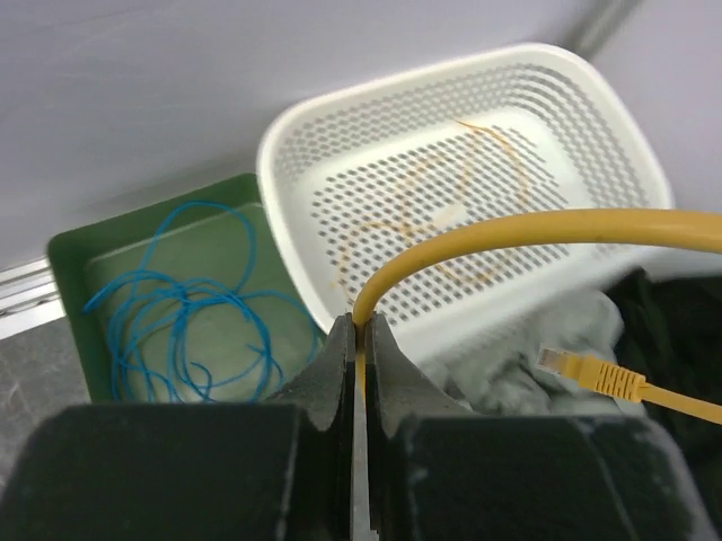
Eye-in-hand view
How much depth separates the spot at (528, 222) from the spot at (194, 251) (centimetres)? Tell me briefly. Answer: 33.7 cm more distance.
Which is nearer to the camera, would you say: the spot at (62, 154) or the spot at (534, 148)? Tell me briefly. Answer: The spot at (62, 154) is closer.
Can you tell how far the spot at (652, 60) is from the camera (centimetres)? Tell me briefly. Answer: 40.6 cm or so.
Depth of the spot at (510, 188) from the viewer (centimetres)? Tell me briefly. Answer: I'd say 48.2 cm.
What's the z-distance of the spot at (493, 295) from the camera (centimetres)? Tell me briefly. Answer: Close to 44.3 cm.
